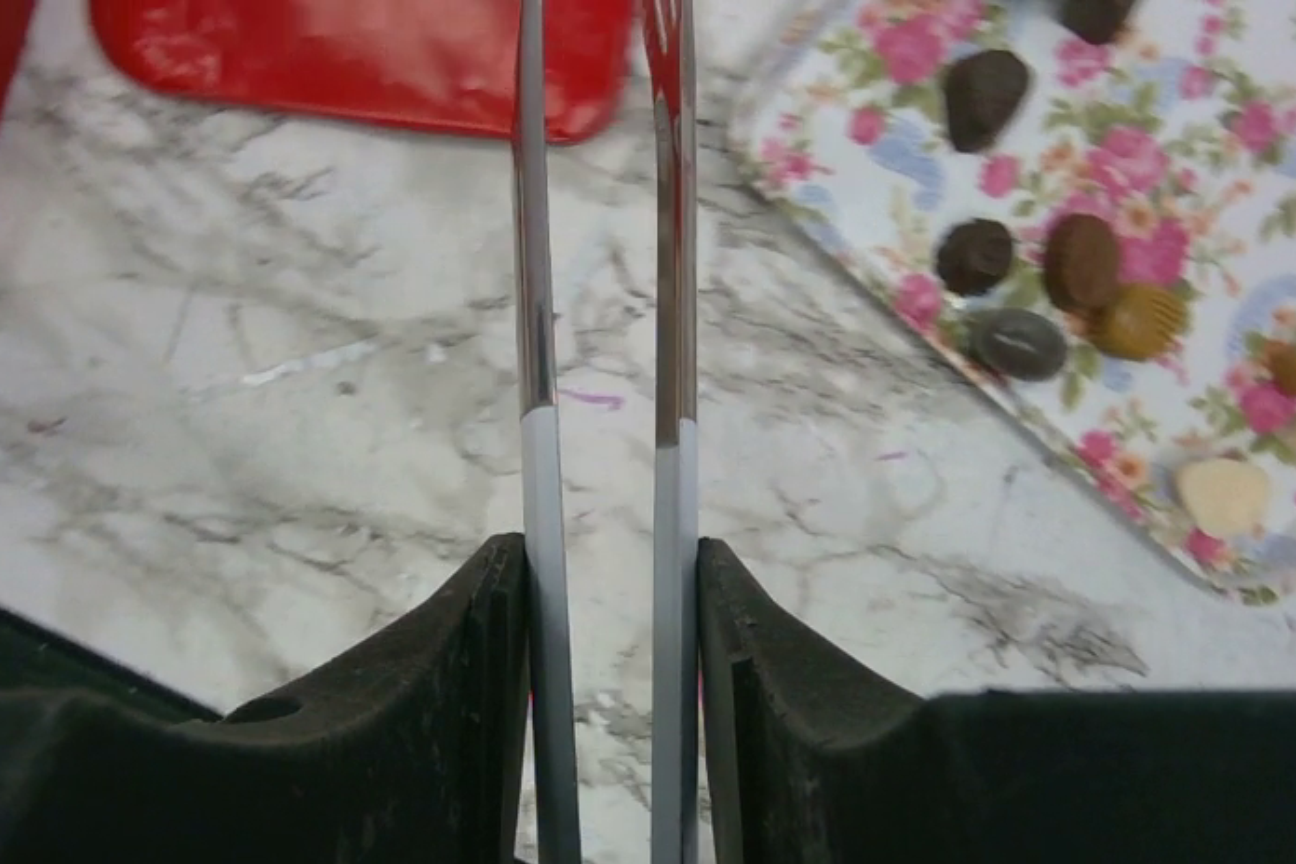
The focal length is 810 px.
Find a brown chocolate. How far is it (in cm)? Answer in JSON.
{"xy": [1080, 246], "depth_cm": 29.4}
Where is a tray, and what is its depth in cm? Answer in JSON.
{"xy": [1174, 138], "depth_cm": 30.0}
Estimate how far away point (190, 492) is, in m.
0.315
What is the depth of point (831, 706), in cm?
7.2
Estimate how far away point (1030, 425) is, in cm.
30.7
